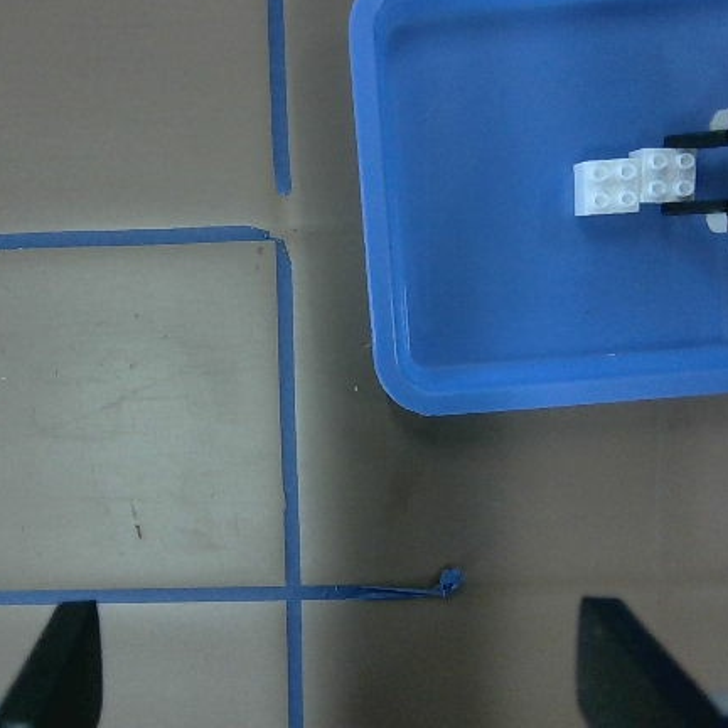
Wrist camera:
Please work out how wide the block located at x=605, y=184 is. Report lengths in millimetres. Approximately 37 mm.
